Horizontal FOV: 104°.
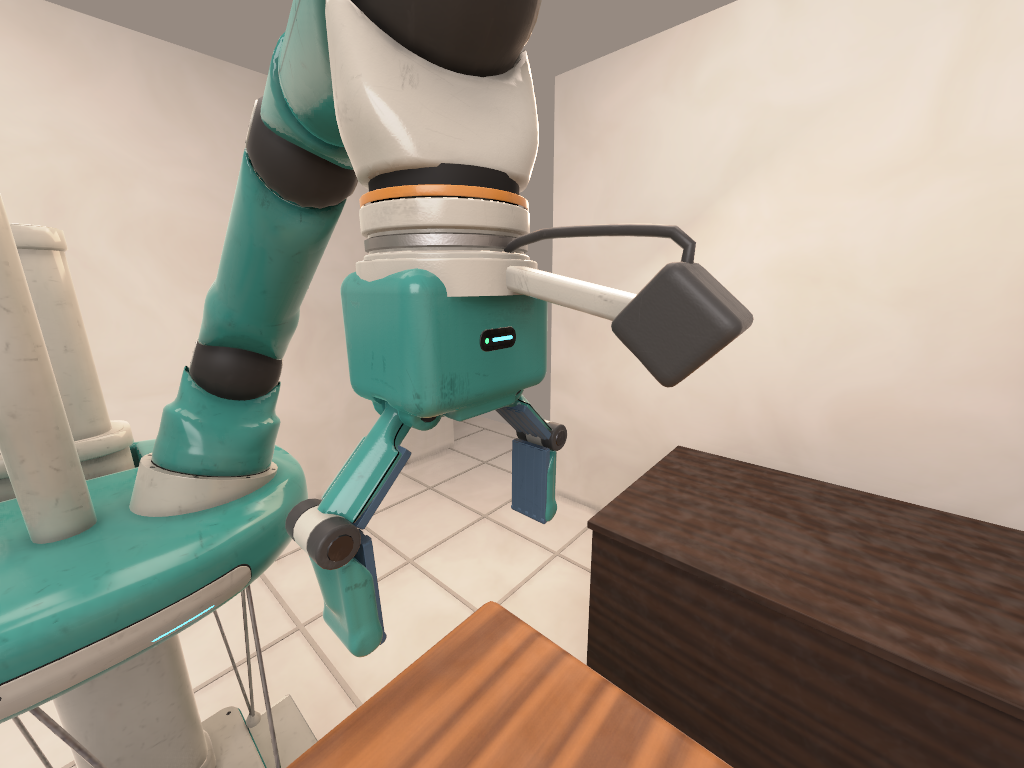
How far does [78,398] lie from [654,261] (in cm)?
170.4

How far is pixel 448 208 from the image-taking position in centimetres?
12.4

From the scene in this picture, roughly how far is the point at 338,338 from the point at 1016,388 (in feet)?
8.397

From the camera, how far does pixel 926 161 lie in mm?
1108

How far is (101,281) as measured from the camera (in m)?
1.471

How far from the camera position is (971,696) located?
62.1 cm

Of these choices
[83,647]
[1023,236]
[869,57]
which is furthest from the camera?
[869,57]

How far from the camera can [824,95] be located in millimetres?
1219

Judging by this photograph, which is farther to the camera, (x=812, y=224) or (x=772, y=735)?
(x=812, y=224)

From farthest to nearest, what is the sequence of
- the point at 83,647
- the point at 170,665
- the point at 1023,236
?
the point at 1023,236, the point at 170,665, the point at 83,647

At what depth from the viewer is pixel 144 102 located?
1483 millimetres

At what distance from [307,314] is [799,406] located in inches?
86.11

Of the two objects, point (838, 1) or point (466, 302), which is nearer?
point (466, 302)

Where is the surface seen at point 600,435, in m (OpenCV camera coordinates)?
(0.440, 0.256, 1.984)

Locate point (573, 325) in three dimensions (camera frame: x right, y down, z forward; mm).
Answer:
(303, -288, 1967)

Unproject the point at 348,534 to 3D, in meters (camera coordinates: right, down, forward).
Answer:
(-0.053, 0.049, 0.129)

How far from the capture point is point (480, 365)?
5.66 inches

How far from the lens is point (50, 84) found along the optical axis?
131.6 centimetres

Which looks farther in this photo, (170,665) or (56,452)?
(170,665)

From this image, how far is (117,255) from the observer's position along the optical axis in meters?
1.491

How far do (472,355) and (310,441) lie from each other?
2286mm

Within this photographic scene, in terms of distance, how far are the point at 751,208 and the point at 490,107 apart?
1.602m

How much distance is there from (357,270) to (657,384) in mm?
1741
